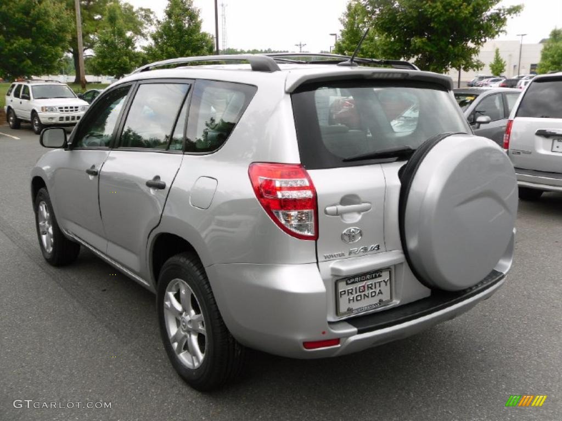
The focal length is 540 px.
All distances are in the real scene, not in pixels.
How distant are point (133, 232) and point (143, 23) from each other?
8085 cm

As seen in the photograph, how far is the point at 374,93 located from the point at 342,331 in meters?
1.27

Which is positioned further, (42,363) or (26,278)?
(26,278)

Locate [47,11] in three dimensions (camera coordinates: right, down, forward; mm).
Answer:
(-11329, -9679, 26438)

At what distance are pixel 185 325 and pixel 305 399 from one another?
78 centimetres

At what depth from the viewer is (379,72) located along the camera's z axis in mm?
2865

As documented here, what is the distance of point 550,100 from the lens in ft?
22.7

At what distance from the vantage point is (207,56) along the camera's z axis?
342 centimetres

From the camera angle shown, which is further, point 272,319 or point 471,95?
point 471,95

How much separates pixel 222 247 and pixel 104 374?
1266mm

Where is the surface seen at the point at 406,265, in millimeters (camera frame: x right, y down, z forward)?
(625, 275, 2717)

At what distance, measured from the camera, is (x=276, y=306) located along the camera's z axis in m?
2.46

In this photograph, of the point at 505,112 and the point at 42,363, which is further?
the point at 505,112

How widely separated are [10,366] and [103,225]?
1.10m

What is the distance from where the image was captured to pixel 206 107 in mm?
3072

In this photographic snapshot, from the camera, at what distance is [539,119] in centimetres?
690

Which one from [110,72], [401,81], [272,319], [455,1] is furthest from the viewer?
[110,72]

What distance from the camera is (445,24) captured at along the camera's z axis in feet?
52.9

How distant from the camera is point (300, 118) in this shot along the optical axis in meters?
2.61

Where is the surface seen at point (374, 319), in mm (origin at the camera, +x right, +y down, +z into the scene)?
(444, 520, 2604)

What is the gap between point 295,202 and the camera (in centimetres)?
247

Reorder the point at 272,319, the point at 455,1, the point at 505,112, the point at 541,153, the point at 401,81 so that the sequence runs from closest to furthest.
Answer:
the point at 272,319, the point at 401,81, the point at 541,153, the point at 505,112, the point at 455,1

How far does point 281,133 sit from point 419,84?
1.07 m
